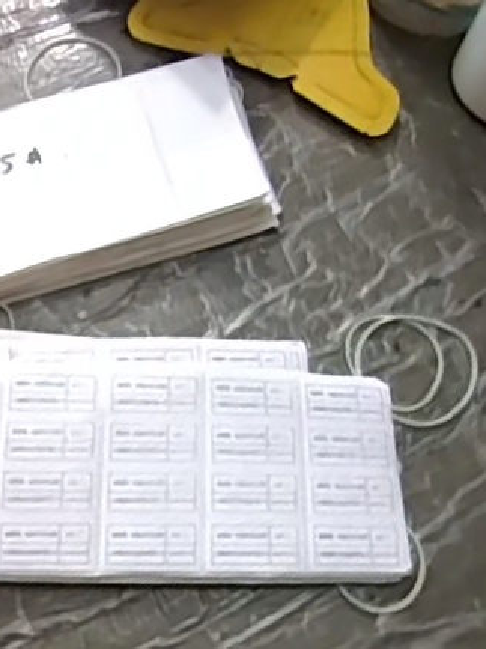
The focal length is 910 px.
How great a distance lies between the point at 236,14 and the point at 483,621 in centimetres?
31.3

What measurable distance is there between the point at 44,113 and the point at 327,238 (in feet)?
0.493

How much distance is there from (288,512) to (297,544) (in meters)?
0.013

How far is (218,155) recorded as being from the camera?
0.428 m

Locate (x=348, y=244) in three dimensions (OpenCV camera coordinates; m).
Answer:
(0.051, -0.039, 0.448)

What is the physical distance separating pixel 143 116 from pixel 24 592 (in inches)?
8.65

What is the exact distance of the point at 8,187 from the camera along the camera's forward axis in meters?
0.421

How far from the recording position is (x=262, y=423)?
398 millimetres

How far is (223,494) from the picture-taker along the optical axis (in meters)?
0.387

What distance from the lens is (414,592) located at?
1.309 feet

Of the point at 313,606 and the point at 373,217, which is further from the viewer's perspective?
the point at 373,217

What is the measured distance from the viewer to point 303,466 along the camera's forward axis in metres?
0.397

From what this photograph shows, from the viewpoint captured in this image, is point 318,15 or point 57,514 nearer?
point 57,514

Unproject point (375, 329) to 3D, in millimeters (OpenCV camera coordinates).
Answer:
(62, 1, 435)

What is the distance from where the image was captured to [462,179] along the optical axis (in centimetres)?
46.4

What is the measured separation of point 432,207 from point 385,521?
15.7 centimetres

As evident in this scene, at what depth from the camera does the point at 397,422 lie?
0.420 metres

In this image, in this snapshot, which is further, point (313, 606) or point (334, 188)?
point (334, 188)

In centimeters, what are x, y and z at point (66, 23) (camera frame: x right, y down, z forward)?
(-9.5, -16.2, 47.5)

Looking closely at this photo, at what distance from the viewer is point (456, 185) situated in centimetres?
46.2

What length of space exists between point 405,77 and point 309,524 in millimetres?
238
